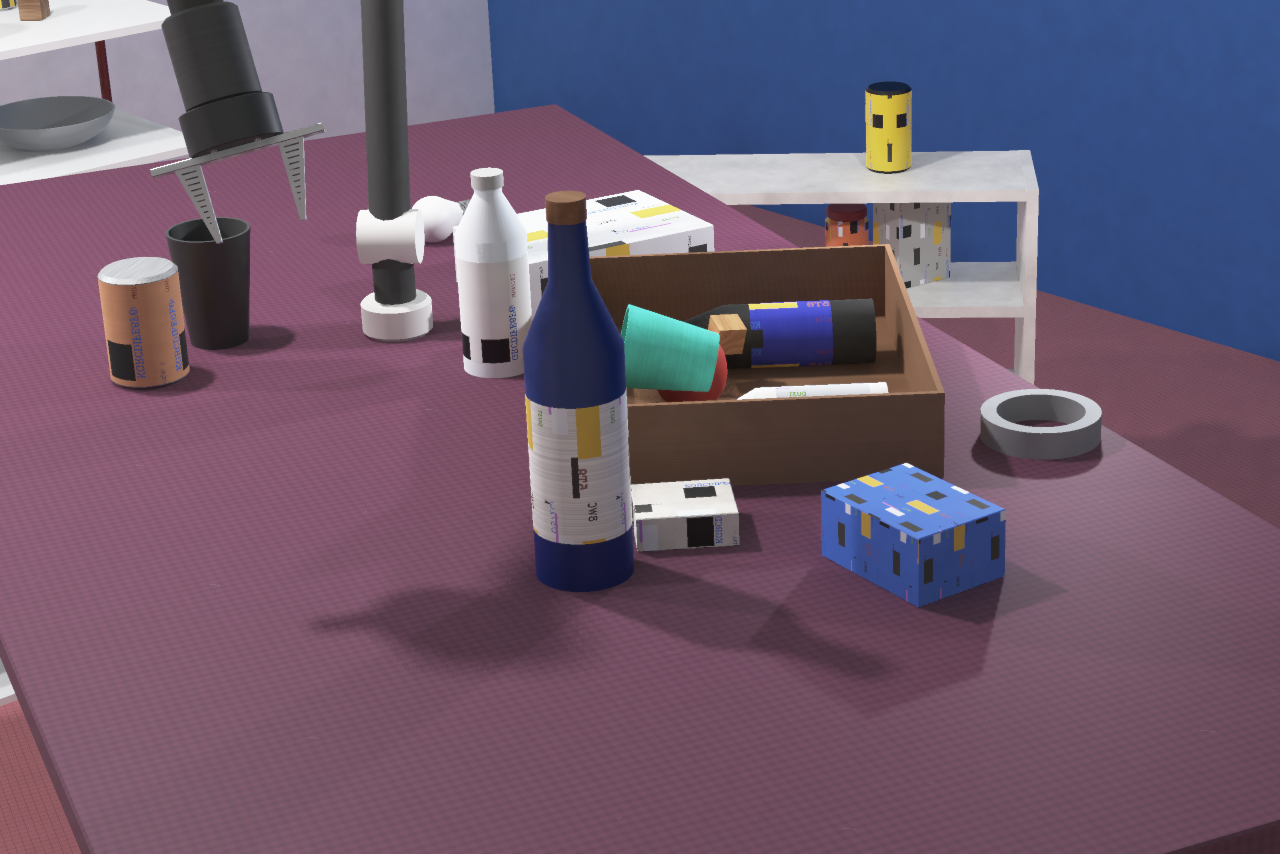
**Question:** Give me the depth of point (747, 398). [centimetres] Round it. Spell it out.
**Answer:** Two hundred three centimetres

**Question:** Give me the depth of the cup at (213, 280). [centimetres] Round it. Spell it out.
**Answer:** Two hundred thirty-three centimetres

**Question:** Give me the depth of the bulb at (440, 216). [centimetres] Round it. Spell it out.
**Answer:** Two hundred sixty-three centimetres

